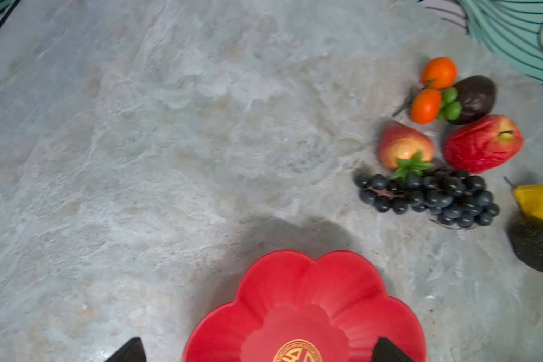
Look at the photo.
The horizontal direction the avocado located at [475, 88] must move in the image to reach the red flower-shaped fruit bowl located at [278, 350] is left.
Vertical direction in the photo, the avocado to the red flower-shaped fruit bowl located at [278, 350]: down.
